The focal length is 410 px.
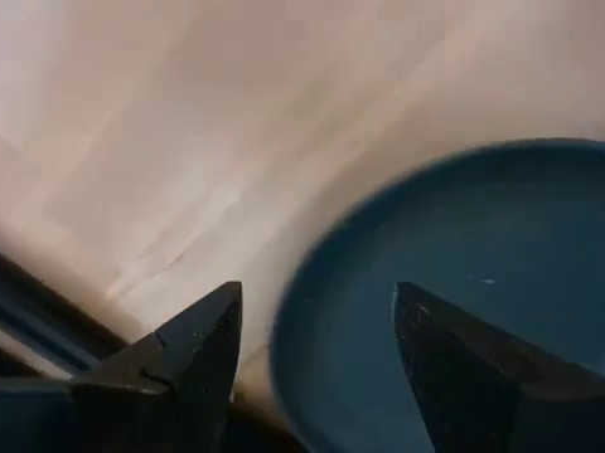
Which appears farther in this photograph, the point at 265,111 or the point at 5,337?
the point at 5,337

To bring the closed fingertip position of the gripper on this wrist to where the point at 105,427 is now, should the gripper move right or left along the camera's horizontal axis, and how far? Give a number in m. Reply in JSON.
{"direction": "left", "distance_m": 0.024}

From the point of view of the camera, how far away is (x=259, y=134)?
165 millimetres

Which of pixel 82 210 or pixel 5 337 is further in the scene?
pixel 5 337

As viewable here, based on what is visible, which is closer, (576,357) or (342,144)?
(342,144)

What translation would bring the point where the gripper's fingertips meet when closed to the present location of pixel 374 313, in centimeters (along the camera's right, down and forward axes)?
(2.8, 2.1, 8.4)

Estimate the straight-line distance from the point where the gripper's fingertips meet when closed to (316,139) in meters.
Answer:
0.079

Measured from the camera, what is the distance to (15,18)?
5.76 inches

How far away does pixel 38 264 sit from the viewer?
0.192 meters

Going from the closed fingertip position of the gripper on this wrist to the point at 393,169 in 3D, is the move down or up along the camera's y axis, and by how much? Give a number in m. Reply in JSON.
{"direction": "up", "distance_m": 0.044}

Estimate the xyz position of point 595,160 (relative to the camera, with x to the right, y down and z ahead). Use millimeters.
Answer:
(110, -25, 157)

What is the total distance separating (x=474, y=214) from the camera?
0.174m

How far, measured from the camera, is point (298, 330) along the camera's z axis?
0.191 meters

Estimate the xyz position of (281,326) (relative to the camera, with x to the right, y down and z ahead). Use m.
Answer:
(-0.010, 0.046, 0.187)

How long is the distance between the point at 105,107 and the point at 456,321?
0.494 feet

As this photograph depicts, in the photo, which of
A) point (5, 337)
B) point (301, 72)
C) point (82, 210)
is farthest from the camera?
point (5, 337)

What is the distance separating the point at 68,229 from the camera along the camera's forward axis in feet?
0.602

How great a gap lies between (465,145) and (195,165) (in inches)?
4.35

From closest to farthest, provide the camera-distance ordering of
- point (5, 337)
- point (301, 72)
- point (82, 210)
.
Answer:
point (301, 72) → point (82, 210) → point (5, 337)

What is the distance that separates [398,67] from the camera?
154 mm

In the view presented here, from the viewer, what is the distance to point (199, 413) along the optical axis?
67mm

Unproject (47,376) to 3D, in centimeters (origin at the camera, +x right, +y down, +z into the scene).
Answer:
(-13.7, 8.1, 21.1)

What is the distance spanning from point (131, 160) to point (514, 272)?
0.573ft

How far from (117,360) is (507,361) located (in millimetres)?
62

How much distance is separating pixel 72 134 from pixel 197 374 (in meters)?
0.141

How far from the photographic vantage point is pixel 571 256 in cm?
18.1

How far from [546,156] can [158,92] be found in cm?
15.2
